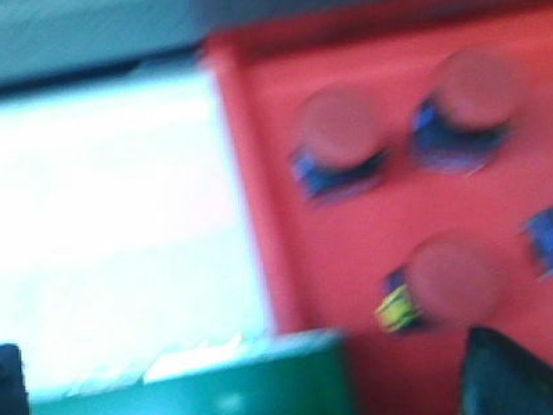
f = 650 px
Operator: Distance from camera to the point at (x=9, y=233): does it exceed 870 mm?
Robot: No
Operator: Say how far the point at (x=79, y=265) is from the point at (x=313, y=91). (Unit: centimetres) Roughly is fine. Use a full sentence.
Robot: Between the point at (x=79, y=265) and the point at (x=313, y=91), the distance is 16 cm.
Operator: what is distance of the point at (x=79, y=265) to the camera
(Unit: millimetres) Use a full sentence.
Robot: Along the camera's viewing axis, the point at (x=79, y=265) is 345 mm out.
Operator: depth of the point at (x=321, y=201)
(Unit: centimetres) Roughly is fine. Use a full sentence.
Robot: Relative to the camera, the point at (x=321, y=201) sits at a depth of 34 cm.
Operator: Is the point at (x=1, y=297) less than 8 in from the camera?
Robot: No
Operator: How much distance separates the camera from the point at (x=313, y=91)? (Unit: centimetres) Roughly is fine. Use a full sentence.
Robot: The point at (x=313, y=91) lies at roughly 37 cm from the camera.
